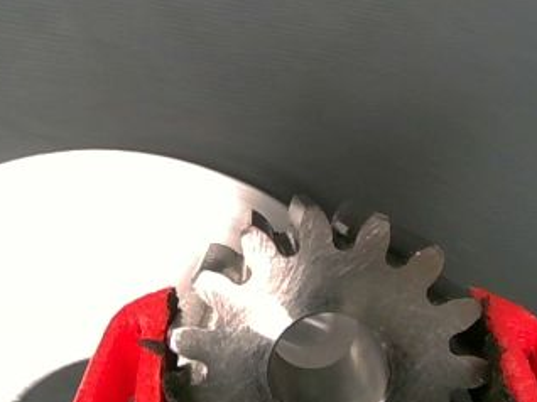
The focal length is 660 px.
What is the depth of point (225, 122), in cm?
15.5
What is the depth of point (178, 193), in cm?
14.5
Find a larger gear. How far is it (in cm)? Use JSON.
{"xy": [314, 342], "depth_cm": 8.5}
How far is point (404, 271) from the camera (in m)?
0.083
